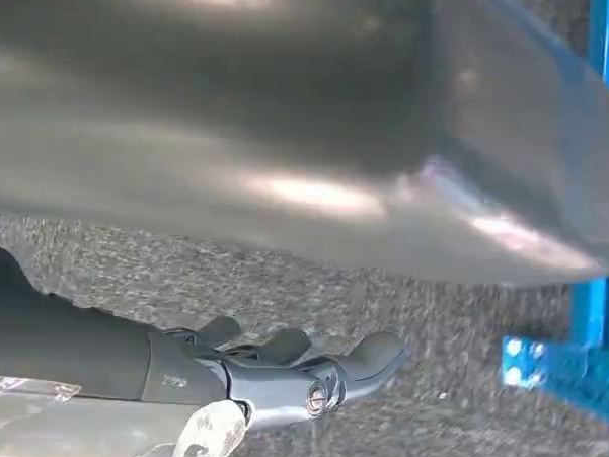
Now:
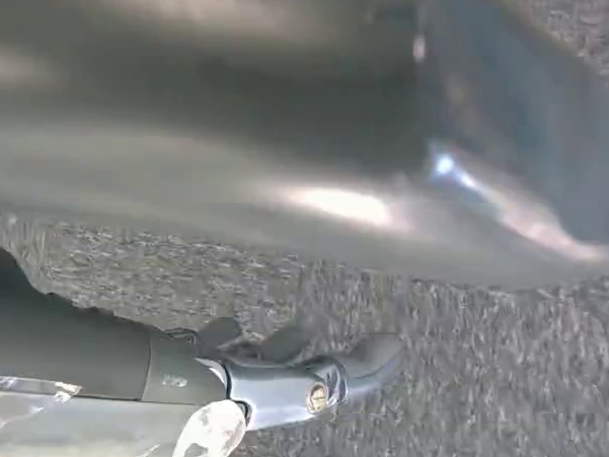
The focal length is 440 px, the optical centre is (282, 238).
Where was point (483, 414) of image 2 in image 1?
out of view
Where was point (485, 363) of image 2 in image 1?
out of view
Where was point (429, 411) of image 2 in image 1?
out of view
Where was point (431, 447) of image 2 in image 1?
out of view
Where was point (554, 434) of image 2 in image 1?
out of view
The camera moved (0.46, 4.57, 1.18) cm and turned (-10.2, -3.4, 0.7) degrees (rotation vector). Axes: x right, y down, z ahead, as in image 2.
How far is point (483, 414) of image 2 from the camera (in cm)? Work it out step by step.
Match in image 1: out of view, so can't triangulate
Estimated depth ≈ 49.4 cm
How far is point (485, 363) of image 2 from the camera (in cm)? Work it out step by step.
Match in image 1: out of view, so can't triangulate
Estimated depth ≈ 48.9 cm
